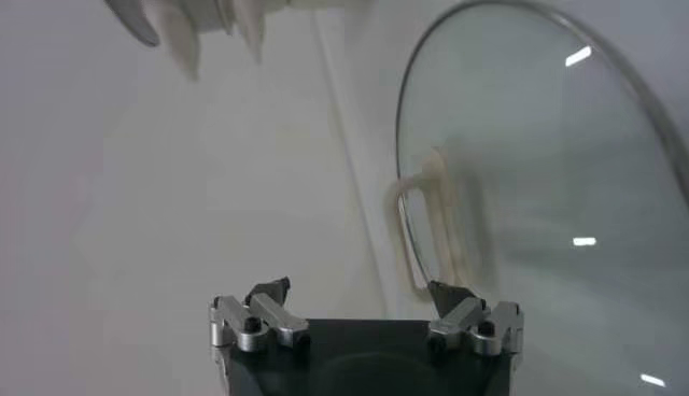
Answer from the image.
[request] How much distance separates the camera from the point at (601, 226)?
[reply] approx. 6.7 inches
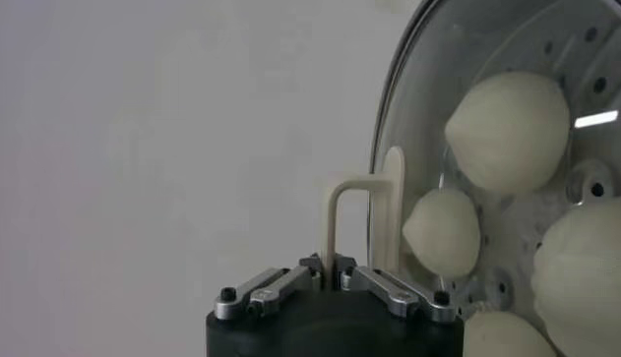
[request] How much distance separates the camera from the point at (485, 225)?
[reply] approx. 9.2 inches
